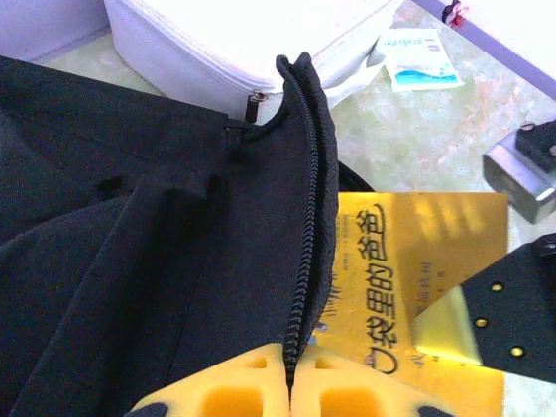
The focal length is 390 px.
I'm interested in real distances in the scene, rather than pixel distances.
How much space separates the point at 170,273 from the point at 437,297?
17.1 cm

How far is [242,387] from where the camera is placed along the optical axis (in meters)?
0.070

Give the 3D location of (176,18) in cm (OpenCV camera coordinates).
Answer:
(-8.5, -15.9, 33.0)

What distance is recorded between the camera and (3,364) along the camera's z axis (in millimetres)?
207

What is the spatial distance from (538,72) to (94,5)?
0.581 meters

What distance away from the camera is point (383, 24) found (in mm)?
405

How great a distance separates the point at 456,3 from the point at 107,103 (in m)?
0.526

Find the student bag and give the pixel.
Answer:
[119,249]

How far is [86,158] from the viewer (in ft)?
0.991

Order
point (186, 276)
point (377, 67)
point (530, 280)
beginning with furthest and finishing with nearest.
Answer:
1. point (377, 67)
2. point (186, 276)
3. point (530, 280)

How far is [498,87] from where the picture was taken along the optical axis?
0.496m

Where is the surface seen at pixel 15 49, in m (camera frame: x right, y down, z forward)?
(-0.265, -0.161, 0.400)

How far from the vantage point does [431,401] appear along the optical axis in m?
0.064

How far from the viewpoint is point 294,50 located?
1.092 ft

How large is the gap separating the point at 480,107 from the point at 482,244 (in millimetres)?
343

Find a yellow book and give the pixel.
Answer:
(405, 249)

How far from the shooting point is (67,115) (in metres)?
0.308

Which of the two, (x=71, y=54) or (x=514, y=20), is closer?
(x=71, y=54)

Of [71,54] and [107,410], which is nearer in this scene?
[107,410]
